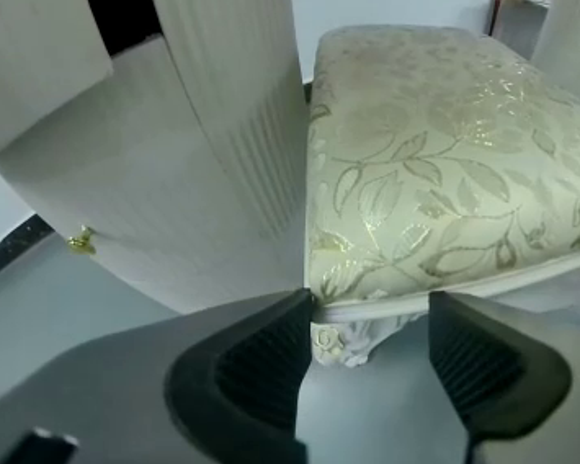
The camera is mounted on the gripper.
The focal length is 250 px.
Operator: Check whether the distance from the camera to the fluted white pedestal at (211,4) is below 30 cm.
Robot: Yes
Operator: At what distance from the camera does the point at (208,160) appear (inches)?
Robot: 7.5
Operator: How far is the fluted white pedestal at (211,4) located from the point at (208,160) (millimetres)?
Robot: 109
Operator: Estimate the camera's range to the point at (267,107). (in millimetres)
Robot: 199
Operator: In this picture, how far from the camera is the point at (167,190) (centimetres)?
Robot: 19.2
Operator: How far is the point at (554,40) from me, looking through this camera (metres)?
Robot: 0.146
